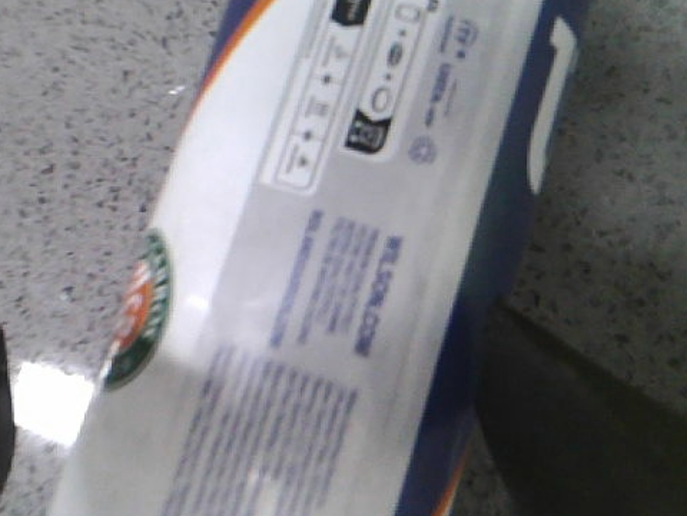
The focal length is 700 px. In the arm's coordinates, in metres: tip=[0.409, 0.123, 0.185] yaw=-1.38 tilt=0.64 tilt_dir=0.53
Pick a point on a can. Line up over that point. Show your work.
Can: pixel (339, 227)
Going straight down, the gripper lands at: (245, 367)
Gap right in the image ≈ 0.019 m
Gap up in the image ≈ 0.019 m
Image right, in the arm's axes = (cos(yaw), sin(yaw)) = (cos(-1.38), sin(-1.38)) = (0.190, -0.982)
Image up, in the arm's axes = (-sin(yaw), cos(yaw)) = (0.982, 0.190)
Move = gap right · image right + gap up · image up = 0.019 · (0.190, -0.982) + 0.019 · (0.982, 0.190) = (0.022, -0.015) m
Goal = tip + move = (0.409, 0.123) + (0.022, -0.015) = (0.431, 0.108) m
Distance to move = √(0.022² + (-0.015)²) = 0.027 m
Lined up before the move (within 0.02 m)? 0.027 ≥ 0.02, so no
